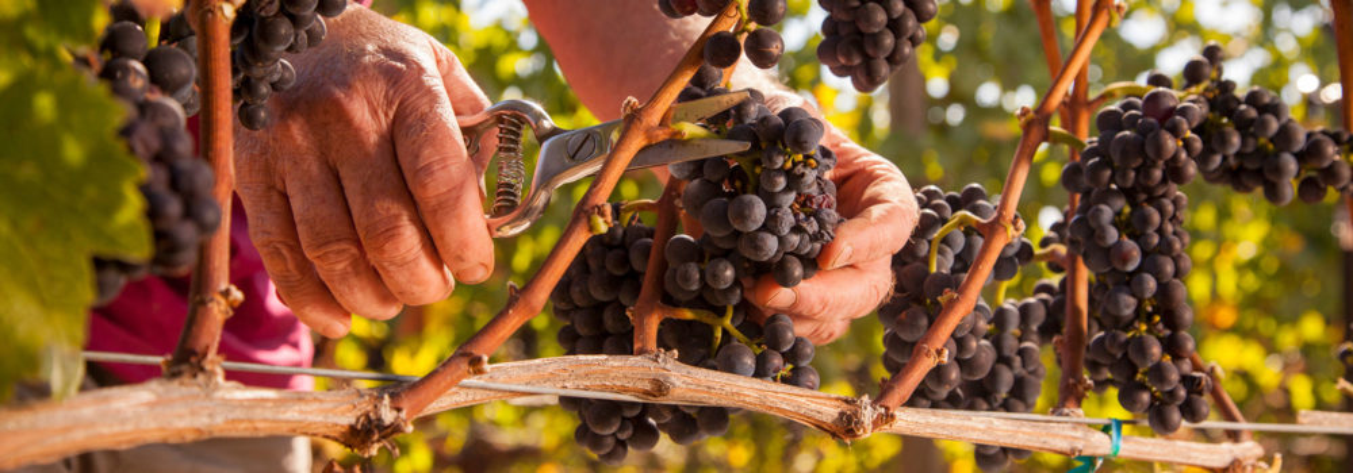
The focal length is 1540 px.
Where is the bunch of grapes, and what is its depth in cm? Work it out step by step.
Pixel: (1141, 253)
Opposite edges: (1133, 99), (1157, 431)
Apparent size = √((1157 - 1133)² + (431 - 99)²) = 333 px
Actual size ≈ 14.9 cm
Distance = focal length × actual size / apparent size = 1540 × 14.9 / 333 = 68.9 cm
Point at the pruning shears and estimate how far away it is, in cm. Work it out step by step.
Pixel: (571, 152)
Opposite edges: (471, 154), (750, 143)
Apparent size = √((750 - 471)² + (154 - 143)²) = 279 px
Actual size ≈ 11.5 cm
Distance = focal length × actual size / apparent size = 1540 × 11.5 / 279 = 63.5 cm
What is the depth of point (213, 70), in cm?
47.7
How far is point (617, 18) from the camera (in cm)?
81.4
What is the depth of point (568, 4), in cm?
85.1
